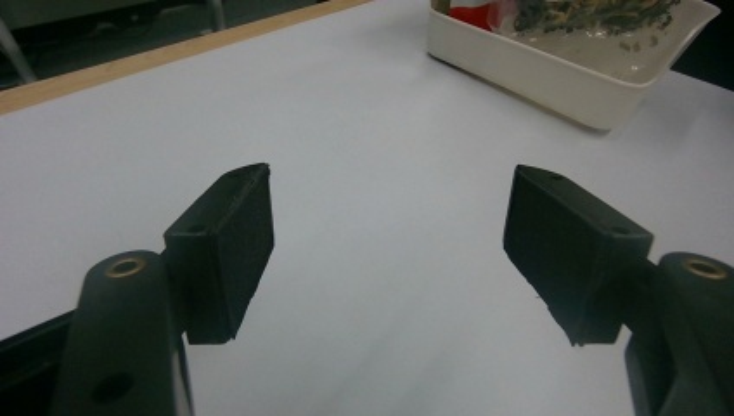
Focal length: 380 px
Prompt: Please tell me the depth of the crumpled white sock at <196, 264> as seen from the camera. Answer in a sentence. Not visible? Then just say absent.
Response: absent

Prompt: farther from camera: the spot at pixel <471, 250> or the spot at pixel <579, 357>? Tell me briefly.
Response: Looks like the spot at pixel <471, 250>.

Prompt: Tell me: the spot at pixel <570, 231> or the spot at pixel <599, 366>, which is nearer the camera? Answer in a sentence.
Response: The spot at pixel <570, 231> is the nearer one.

